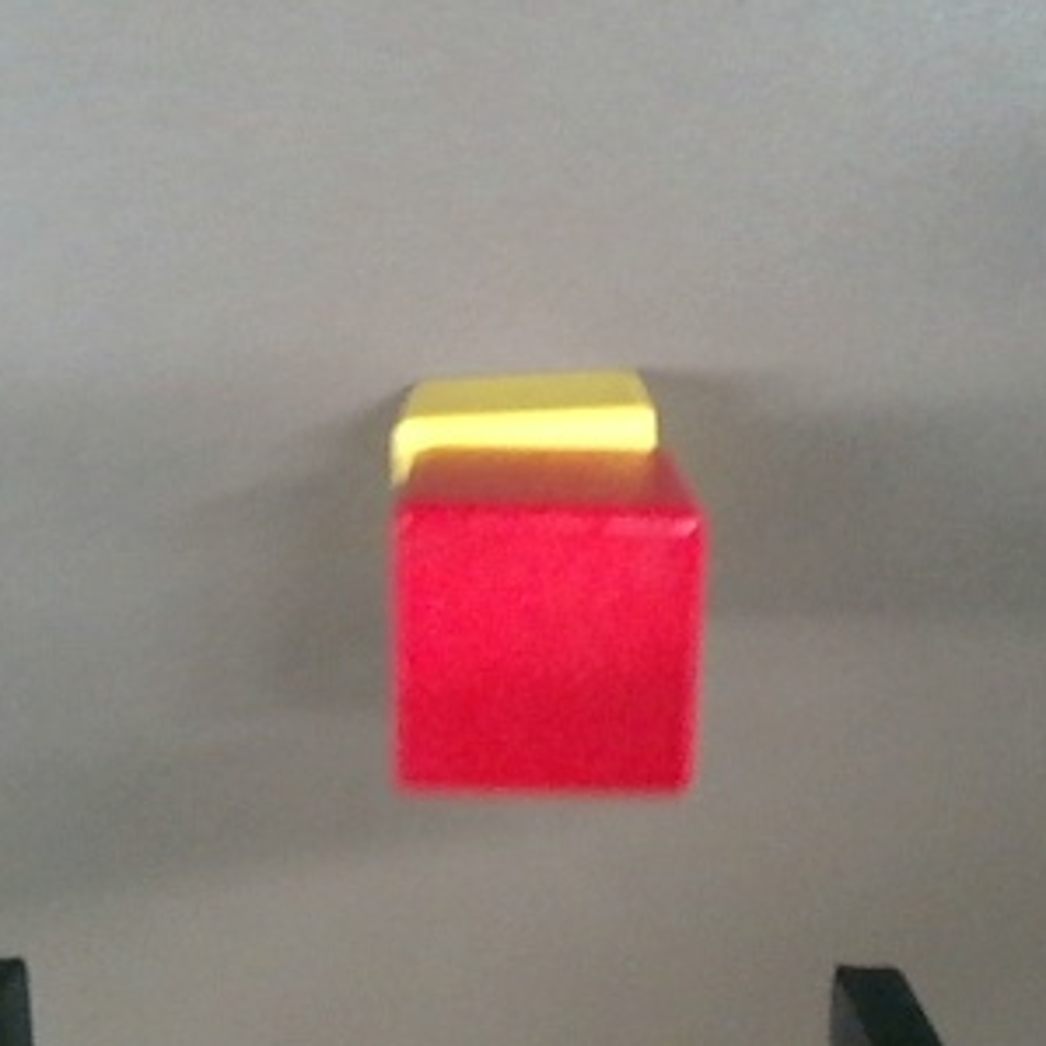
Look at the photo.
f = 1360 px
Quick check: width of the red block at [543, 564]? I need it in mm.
About 48 mm

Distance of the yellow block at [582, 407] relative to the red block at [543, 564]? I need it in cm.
About 5.9 cm

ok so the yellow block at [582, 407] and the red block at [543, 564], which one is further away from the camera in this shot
The yellow block

